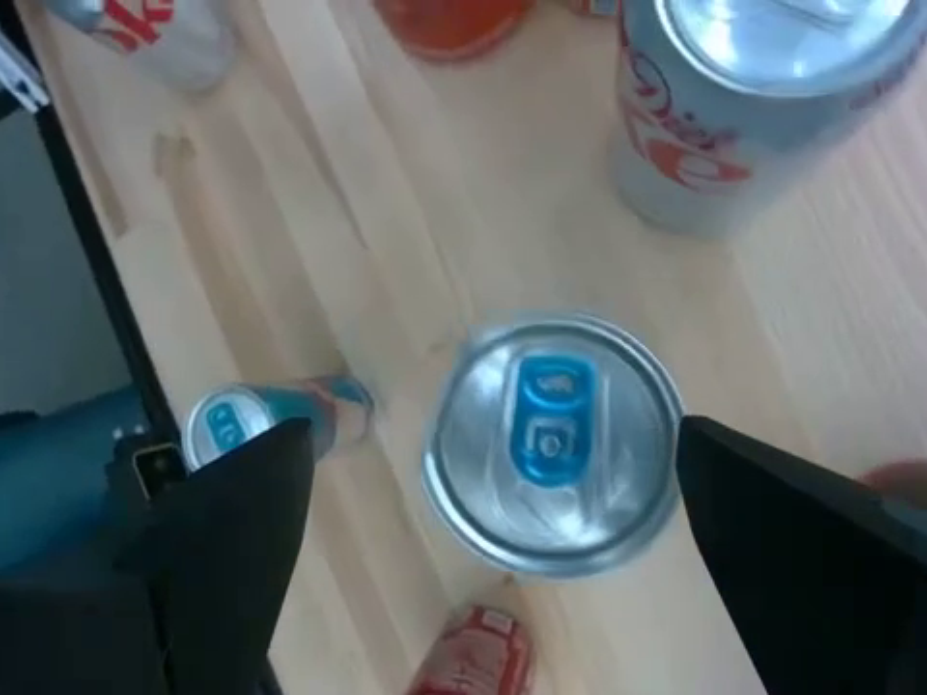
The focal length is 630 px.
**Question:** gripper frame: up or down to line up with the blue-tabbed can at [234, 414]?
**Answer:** Down.

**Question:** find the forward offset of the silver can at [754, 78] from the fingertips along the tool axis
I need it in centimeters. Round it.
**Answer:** Around 4 cm.

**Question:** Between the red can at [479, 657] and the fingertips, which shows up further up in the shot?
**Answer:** The fingertips.

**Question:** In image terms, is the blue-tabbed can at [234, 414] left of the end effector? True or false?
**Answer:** True.

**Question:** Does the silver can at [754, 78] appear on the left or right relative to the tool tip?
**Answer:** Right.

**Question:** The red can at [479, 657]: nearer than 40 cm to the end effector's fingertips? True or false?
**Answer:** True.

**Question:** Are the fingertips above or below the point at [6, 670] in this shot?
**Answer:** Above.

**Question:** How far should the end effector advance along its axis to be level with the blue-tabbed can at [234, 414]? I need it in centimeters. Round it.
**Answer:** Around 17 cm.

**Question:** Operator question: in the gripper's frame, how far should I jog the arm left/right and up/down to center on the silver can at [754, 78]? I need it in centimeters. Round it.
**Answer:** Right: 5 cm, up: 6 cm.

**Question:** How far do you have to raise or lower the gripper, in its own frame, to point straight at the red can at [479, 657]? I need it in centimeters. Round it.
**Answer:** Down: 22 cm.

